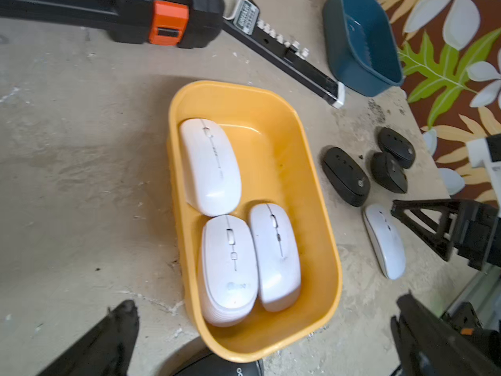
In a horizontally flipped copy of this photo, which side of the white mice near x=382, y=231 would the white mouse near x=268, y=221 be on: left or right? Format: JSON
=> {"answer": "right"}
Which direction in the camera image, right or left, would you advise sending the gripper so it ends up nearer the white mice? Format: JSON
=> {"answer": "right"}
